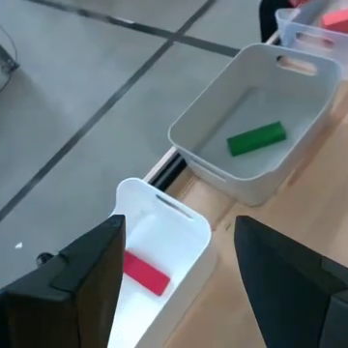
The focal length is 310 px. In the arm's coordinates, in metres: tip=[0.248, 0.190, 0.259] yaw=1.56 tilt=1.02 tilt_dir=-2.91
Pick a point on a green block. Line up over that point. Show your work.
Green block: pixel (256, 137)
Where the gripper would land: (263, 340)
Error right in the picture ≈ 0.039 m (measured in the arm's xy plane; from this camera angle, the point appears left of the landing spot)
Error up in the picture ≈ 0.244 m
Picture right, in the arm's axes = (cos(yaw), sin(yaw)) = (cos(1.56), sin(1.56)) = (0.011, 1.000)
Picture up, in the arm's axes = (-sin(yaw), cos(yaw)) = (-1.000, 0.011)
Move = error right * picture right + error up * picture up = 0.039 * (0.011, 1.000) + 0.244 * (-1.000, 0.011) = (-0.244, 0.042) m
Goal = tip + move = (0.248, 0.190) + (-0.244, 0.042) = (0.004, 0.232) m
Length of the move = sqrt((-0.244)^2 + 0.042^2) = 0.248 m
Lined up to begin with (within 0.02 m)? 0.248 >= 0.02, so no
